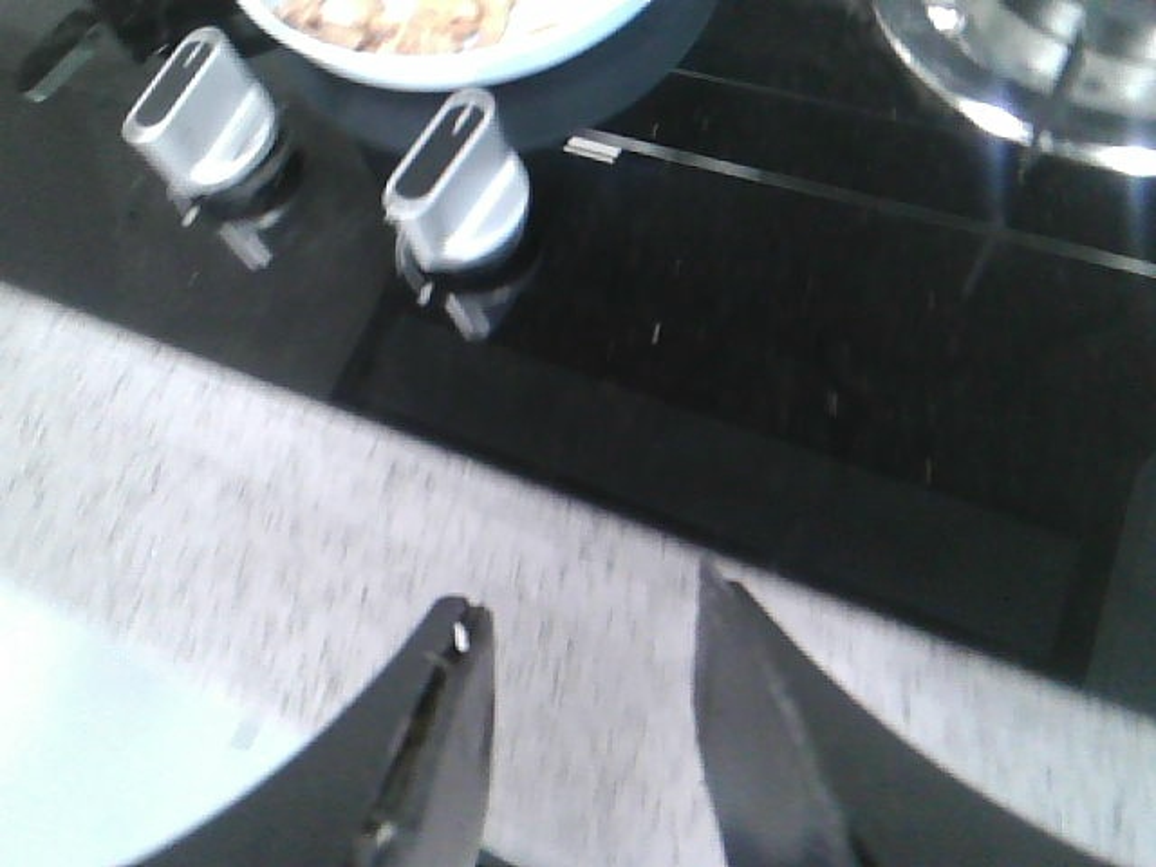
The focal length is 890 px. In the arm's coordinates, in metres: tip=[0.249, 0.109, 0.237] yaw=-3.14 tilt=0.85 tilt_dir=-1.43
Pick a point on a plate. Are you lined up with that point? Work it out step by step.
Plate: at (548, 31)
Where the gripper would land if it went straight down: (669, 762)
Error right in the image ~ -0.023 m
Error up in the image ~ 0.219 m
Image right, in the arm's axes = (cos(yaw), sin(yaw)) = (cos(-3.14), sin(-3.14)) = (-1.000, -0.002)
Image up, in the arm's axes = (-sin(yaw), cos(yaw)) = (0.002, -1.000)
Move = error right * image right + error up * image up = -0.023 * (-1.000, -0.002) + 0.219 * (0.002, -1.000) = (0.023, -0.219) m
Target = tip + move = (0.249, 0.109) + (0.023, -0.219) = (0.272, -0.110) m
Length of the move = sqrt(0.023**2 + (-0.219)**2) = 0.220 m
Lined up (within 0.02 m)? 0.220 >= 0.02, so no
